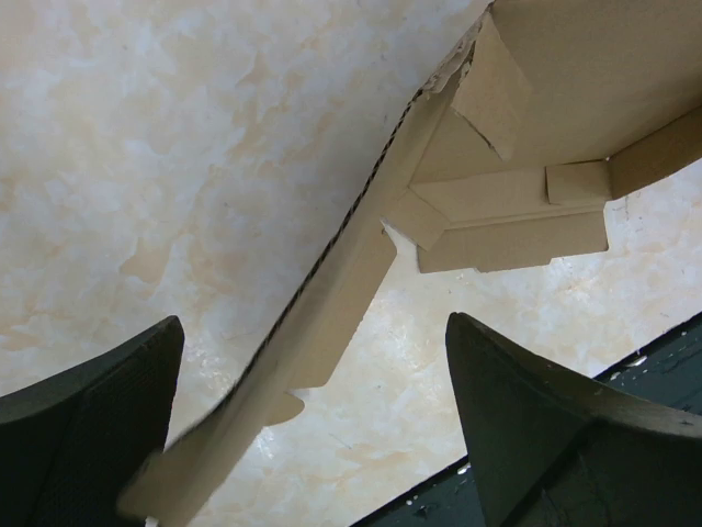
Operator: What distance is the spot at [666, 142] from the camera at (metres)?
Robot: The depth is 0.249 metres.
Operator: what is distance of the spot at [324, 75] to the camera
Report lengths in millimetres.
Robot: About 314 millimetres from the camera.
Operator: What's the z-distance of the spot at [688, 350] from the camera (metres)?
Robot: Estimated at 0.343 metres.
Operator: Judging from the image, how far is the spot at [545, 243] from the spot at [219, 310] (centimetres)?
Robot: Straight line: 22.9 centimetres.
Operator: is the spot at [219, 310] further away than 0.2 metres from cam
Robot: Yes.
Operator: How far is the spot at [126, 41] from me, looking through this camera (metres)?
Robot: 0.305 metres or so.
